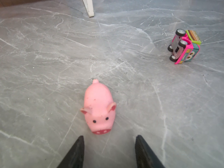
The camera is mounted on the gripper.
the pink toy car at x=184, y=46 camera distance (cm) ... 14
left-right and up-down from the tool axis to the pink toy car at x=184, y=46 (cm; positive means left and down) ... -10, -6
